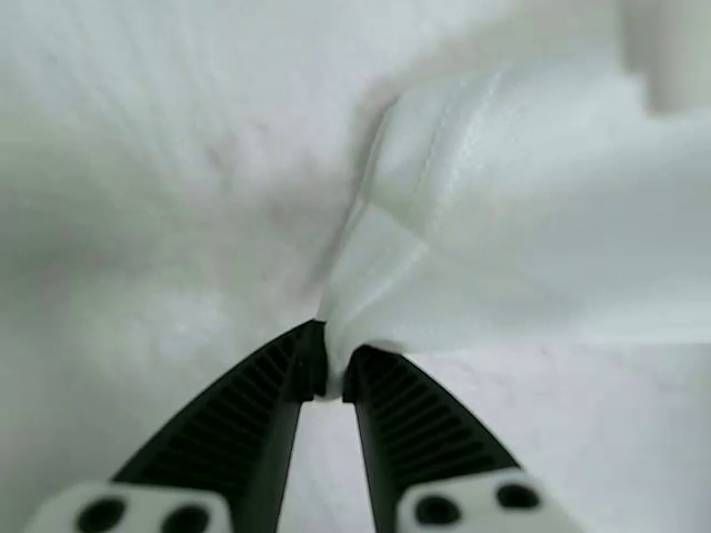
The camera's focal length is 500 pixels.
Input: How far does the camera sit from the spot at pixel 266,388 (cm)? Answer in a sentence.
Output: The spot at pixel 266,388 sits 10.5 cm from the camera.
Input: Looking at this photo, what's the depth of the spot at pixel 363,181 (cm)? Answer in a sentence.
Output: The distance from the camera to the spot at pixel 363,181 is 12.1 cm.
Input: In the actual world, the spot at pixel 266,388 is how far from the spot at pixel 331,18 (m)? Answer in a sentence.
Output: Measured in 3D, the distance from the spot at pixel 266,388 to the spot at pixel 331,18 is 0.075 m.
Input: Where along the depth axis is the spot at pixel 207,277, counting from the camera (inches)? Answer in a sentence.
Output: From the viewpoint of this photo, the spot at pixel 207,277 is 5.1 in away.
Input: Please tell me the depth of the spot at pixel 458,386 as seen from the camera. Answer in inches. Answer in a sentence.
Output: The spot at pixel 458,386 lies at roughly 6.3 in from the camera.
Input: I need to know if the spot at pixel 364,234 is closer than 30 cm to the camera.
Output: yes
